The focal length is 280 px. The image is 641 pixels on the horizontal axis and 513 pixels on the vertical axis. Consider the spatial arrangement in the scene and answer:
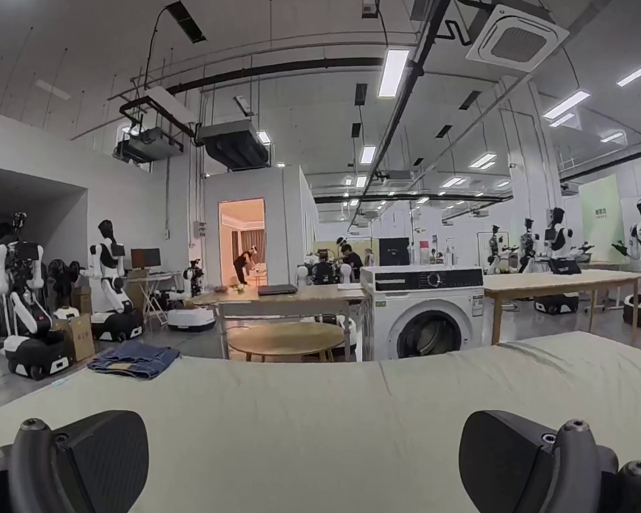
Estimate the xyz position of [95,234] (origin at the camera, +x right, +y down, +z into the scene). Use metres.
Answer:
(-3.782, -0.451, 3.743)

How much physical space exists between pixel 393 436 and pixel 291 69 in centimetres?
433.5

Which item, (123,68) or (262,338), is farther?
(123,68)

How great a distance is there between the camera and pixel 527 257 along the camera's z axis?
450.0cm

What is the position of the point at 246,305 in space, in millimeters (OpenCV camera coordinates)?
(-398, 265, 1471)

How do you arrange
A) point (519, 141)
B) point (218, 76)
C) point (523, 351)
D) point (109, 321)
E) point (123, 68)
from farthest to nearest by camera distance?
point (519, 141), point (123, 68), point (218, 76), point (109, 321), point (523, 351)

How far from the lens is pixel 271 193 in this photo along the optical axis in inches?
247.39

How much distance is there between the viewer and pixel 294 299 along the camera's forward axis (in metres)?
1.421

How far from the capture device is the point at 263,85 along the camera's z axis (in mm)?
6002

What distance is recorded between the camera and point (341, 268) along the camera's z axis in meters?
2.779

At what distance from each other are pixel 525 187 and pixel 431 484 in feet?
23.431

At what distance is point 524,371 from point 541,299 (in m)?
3.866

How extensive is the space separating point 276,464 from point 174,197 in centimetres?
632.0

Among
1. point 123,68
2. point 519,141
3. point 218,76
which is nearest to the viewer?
point 218,76

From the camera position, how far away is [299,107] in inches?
282.62

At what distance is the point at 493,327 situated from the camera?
4.333ft

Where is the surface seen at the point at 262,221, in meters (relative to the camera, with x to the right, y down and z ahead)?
(-1.385, -0.863, 6.668)

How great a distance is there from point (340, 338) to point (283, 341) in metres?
0.347

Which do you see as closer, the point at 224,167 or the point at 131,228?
the point at 131,228

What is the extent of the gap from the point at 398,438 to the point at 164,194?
652.4 centimetres

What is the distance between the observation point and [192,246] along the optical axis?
224.77 inches

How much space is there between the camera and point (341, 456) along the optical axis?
402 millimetres
